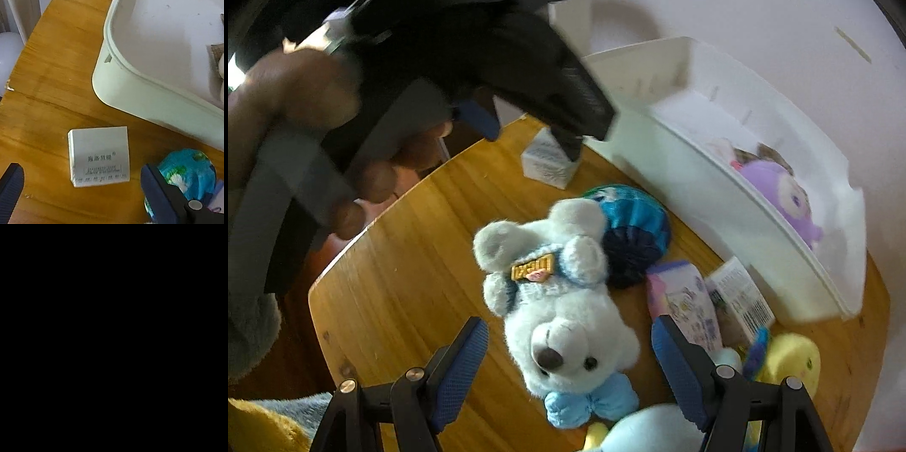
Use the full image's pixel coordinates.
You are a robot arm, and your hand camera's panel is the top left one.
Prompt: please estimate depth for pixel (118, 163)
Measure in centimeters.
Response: 13.0 centimeters.

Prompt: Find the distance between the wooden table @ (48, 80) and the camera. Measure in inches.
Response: Roughly 5.9 inches from the viewpoint.

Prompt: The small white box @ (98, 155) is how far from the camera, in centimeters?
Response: 12.8 centimeters, roughly.

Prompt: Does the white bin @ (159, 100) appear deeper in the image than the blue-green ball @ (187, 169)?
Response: No.

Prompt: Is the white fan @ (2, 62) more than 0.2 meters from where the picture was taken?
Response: Yes.

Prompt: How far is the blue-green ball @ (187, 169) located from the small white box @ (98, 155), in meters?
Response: My estimate is 0.073 meters.

